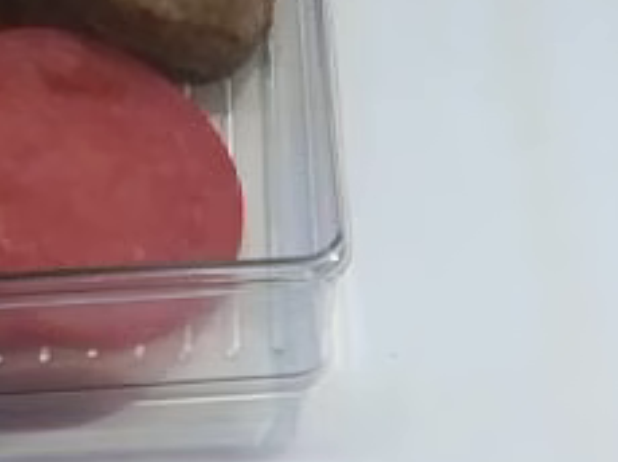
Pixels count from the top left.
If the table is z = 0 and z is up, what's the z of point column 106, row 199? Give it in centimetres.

approx. 2.7 cm

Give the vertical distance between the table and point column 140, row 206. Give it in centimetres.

approx. 2.3 cm

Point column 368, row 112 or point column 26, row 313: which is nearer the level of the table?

point column 368, row 112

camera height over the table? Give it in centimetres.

approx. 26.3 cm

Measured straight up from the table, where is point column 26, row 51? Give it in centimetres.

approx. 3.8 cm

